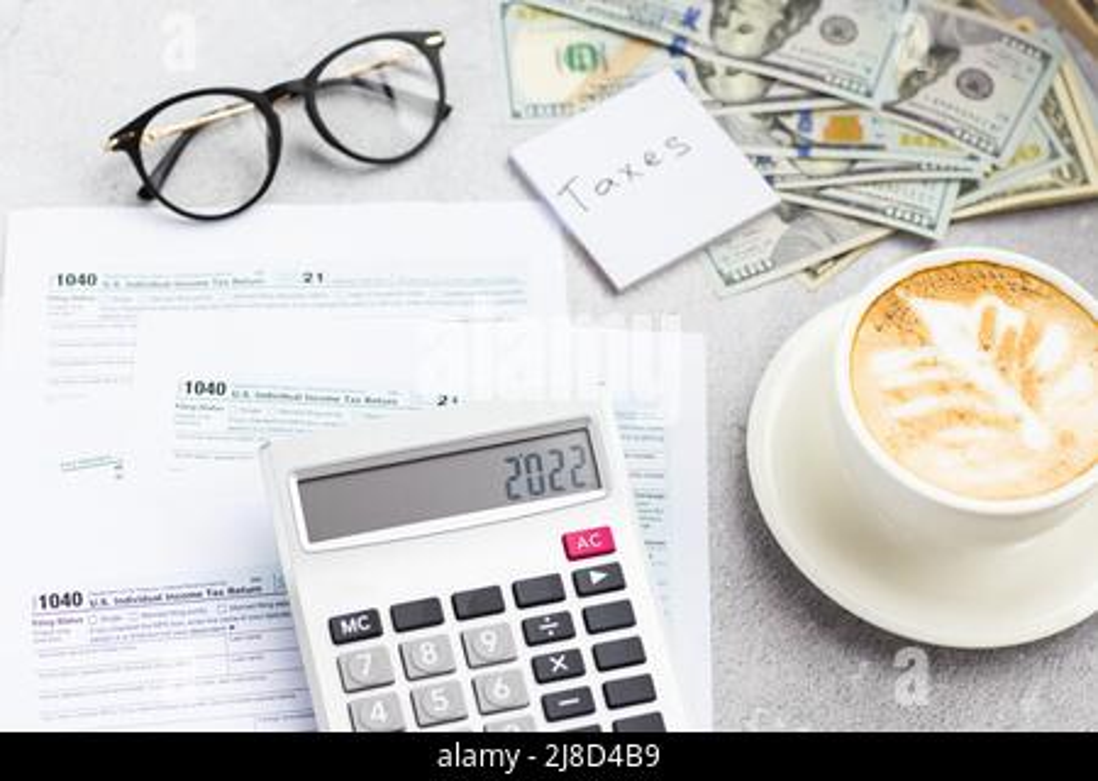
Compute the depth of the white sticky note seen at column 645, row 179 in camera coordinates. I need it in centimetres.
102.8 centimetres, roughly.
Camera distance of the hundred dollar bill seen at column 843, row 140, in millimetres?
The camera is 1043 millimetres from the hundred dollar bill seen at column 843, row 140.
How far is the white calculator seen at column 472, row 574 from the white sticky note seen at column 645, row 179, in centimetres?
Around 20.1 centimetres.
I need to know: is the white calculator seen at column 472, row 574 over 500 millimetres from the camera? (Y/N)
Y.
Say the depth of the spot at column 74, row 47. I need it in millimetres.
The depth is 1041 millimetres.
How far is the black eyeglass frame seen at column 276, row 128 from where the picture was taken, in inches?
40.2 inches, roughly.
